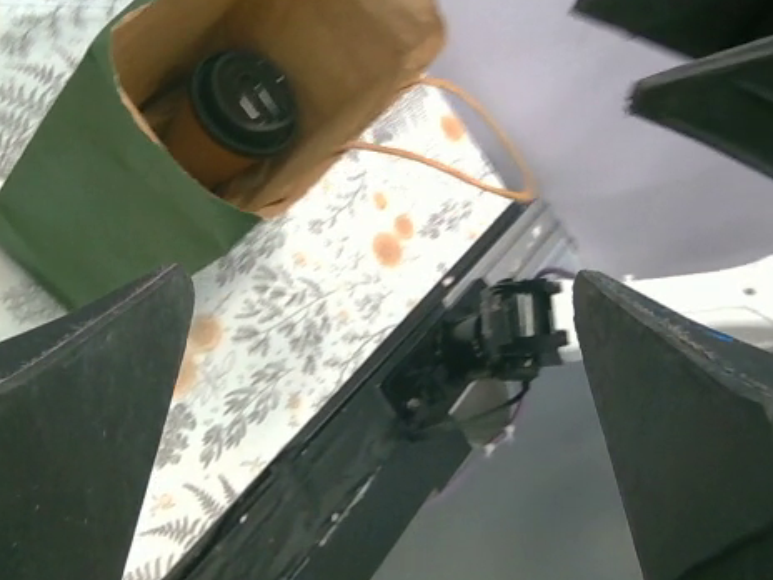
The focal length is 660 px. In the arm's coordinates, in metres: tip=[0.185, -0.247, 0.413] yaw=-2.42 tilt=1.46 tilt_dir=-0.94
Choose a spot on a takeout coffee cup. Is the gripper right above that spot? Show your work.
Takeout coffee cup: at (235, 122)
Spot straight below the gripper: (2, 484)
Error right in the picture ≈ 0.057 m
Error up in the picture ≈ 0.228 m
Picture right, in the arm's axes = (cos(yaw), sin(yaw)) = (cos(-2.42), sin(-2.42)) = (-0.751, -0.661)
Picture up, in the arm's axes = (-sin(yaw), cos(yaw)) = (0.661, -0.751)
Move = error right × picture right + error up × picture up = 0.057 × (-0.751, -0.661) + 0.228 × (0.661, -0.751) = (0.108, -0.209) m
Goal = tip + move = (0.185, -0.247) + (0.108, -0.209) = (0.293, -0.456) m
Distance to move = √(0.108² + (-0.209)²) = 0.235 m
Lined up (within 0.02 m)? 0.235 ≥ 0.02, so no
